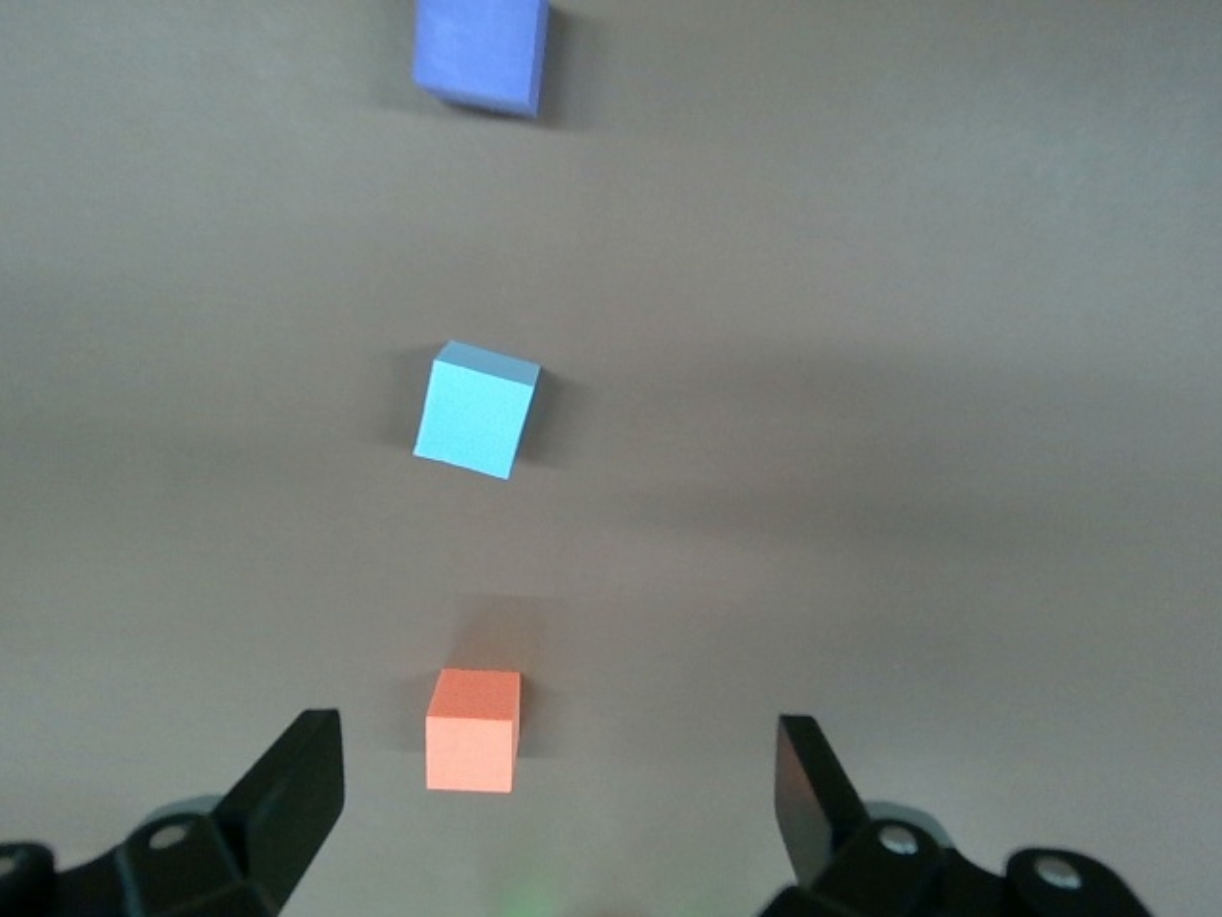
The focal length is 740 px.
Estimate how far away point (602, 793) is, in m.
0.608
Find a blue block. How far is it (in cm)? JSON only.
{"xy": [478, 46], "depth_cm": 37.0}
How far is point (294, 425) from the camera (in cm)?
49.4
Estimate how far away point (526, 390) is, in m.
0.437
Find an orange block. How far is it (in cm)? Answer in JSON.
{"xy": [472, 721], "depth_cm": 51.1}
